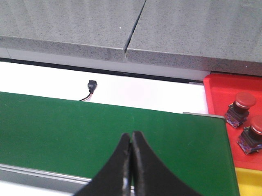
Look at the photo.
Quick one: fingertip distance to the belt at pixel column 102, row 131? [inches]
9.7 in
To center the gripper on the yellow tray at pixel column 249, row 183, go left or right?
right
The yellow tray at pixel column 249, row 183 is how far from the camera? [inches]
13.8 in
